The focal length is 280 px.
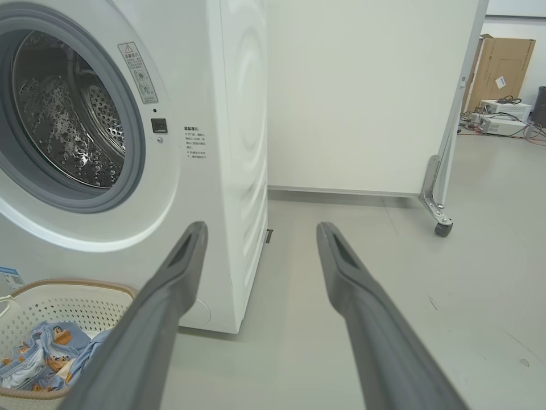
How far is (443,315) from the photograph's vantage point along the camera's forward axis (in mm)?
681

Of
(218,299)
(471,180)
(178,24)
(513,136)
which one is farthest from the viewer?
(513,136)

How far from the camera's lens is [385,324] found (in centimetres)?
7.0

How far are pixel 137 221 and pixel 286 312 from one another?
0.402 metres

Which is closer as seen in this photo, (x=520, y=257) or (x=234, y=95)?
(x=234, y=95)

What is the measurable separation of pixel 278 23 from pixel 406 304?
0.866m

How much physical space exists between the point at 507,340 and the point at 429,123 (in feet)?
2.152

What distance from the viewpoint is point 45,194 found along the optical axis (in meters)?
0.475

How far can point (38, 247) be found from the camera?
0.522 meters

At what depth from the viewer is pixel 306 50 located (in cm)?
88.4

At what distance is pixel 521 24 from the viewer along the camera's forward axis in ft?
7.888

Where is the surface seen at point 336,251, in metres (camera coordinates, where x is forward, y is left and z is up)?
(0.094, -0.021, -0.015)

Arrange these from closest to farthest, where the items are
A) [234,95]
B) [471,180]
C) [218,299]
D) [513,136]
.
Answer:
[234,95]
[218,299]
[471,180]
[513,136]

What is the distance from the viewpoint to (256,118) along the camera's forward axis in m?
0.606

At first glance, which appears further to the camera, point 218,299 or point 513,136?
point 513,136

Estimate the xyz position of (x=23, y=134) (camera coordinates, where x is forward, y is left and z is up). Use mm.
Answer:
(486, 477, 135)

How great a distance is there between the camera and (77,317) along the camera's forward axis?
1.892 feet

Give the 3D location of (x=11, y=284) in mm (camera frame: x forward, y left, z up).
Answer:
(602, 620, -189)

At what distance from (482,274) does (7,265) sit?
119.2cm

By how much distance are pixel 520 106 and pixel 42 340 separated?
3.303 m

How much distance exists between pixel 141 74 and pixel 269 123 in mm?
679

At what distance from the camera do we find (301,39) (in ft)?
2.858

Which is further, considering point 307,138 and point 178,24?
point 307,138
